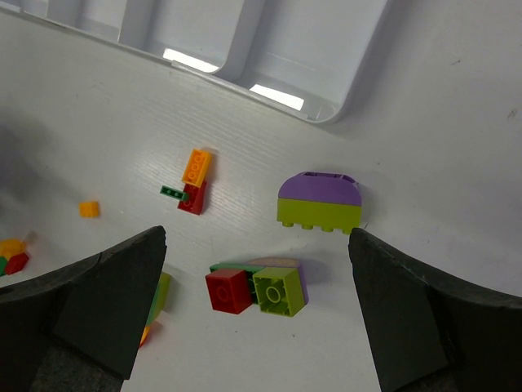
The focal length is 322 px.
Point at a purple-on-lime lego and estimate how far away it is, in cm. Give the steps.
Location: (320, 197)
Edges: (279, 197), (361, 206)
Size in pixels = sqrt((361 - 279)**2 + (206 - 197)**2) = 82 px
True size ~ 6.3 cm
Depth = focal length * true size / size in pixels = 322 * 6.3 / 82 = 24.7 cm
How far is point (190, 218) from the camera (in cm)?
31.3
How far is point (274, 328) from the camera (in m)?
0.31
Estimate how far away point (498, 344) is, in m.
0.05
